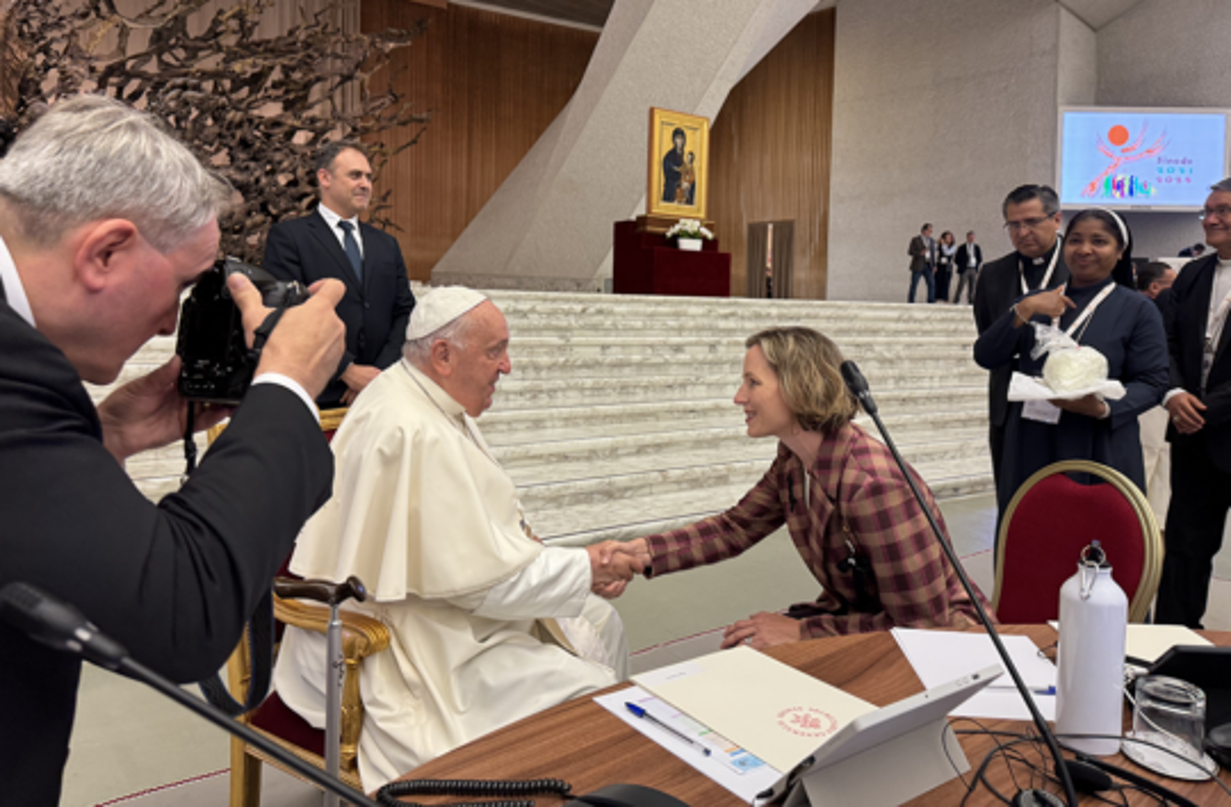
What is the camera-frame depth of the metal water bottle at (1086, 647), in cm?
108.2
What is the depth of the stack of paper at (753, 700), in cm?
120.6
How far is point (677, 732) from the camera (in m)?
1.15
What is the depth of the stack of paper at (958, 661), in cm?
136.5
